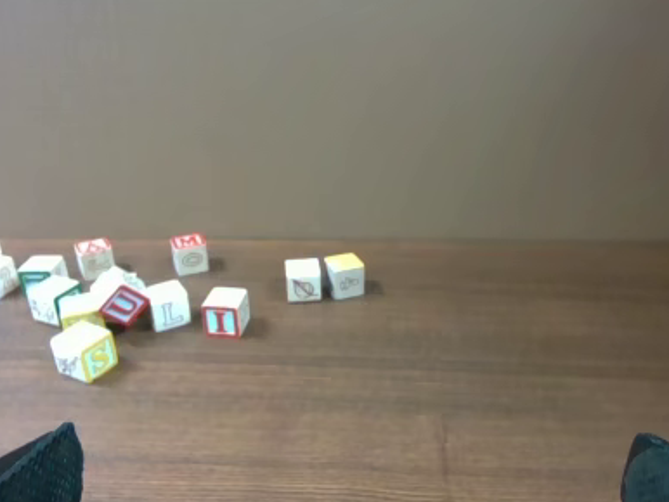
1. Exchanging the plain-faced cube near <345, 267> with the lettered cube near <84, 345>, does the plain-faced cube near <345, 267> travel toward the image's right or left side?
left
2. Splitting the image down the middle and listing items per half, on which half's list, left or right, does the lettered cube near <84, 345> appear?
left
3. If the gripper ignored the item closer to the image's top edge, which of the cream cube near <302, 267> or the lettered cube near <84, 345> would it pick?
the lettered cube
